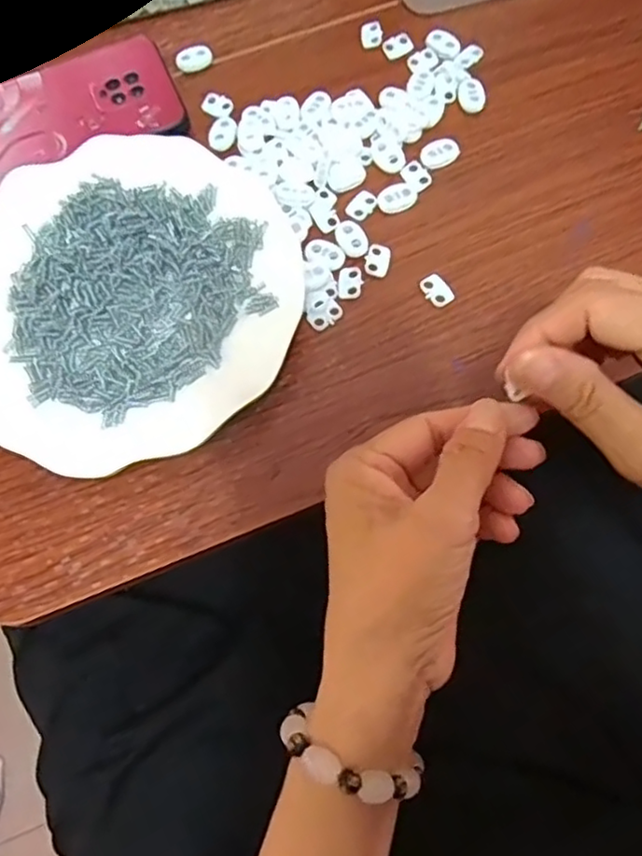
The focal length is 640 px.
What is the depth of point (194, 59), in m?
0.397
